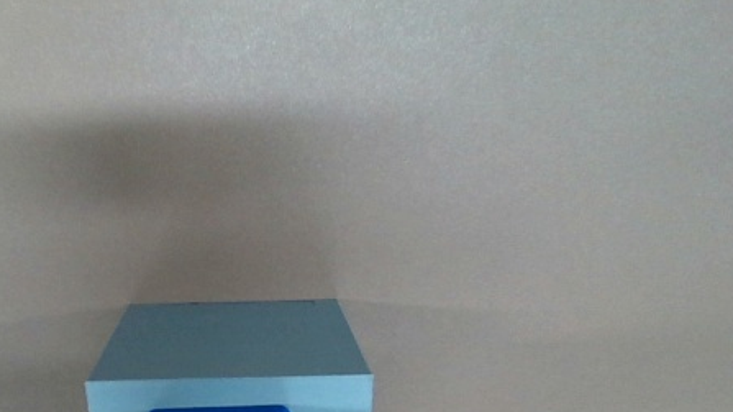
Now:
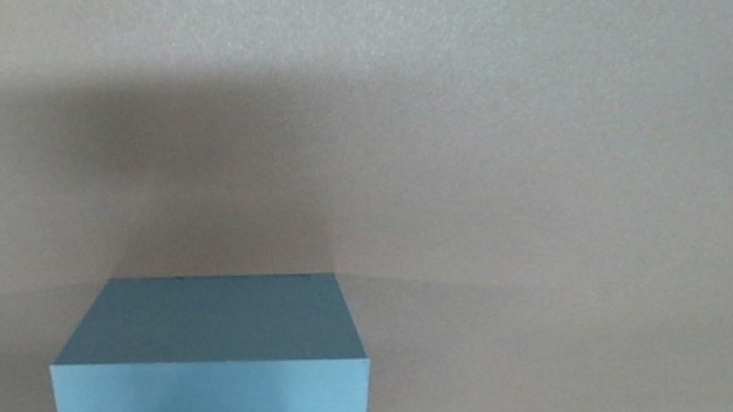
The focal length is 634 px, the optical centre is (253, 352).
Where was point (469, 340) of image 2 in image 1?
[461, 361]
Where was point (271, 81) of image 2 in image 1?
[279, 126]
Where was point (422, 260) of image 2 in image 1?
[417, 287]
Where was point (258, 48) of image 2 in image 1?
[268, 97]
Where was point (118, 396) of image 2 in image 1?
[144, 410]
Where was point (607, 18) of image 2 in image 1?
[579, 73]
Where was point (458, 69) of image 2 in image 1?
[447, 116]
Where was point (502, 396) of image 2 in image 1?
out of view
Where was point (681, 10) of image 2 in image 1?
[643, 66]
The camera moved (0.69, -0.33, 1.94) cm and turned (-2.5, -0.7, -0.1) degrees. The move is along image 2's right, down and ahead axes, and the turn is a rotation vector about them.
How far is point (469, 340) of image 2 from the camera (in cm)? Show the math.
Same point in image 1: (461, 361)
Lens distortion: small
With the camera's turn undone = (461, 361) rotated by (2.5, 0.7, 0.1) degrees = (470, 334)
Parallax in y = 334 - 340 = -6 px, too small to triangulate
Depth by eye ≈ 25.8 cm
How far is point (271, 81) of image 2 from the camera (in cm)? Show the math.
Same point in image 1: (279, 126)
Lens distortion: small
With the camera's turn undone = (279, 126) rotated by (2.5, 0.7, 0.1) degrees = (288, 94)
Parallax in x = 288 - 271 = 17 px
Pixels from centre = 288 - 253 = 35 px
Depth = (focal length × move right - pixels from centre × move ahead) / parallax = (634 × 0.69 - 35 × 1.94) / 17 = (437.46 - 67.9) / 17 = 369.56 / 17 = 21.7 cm
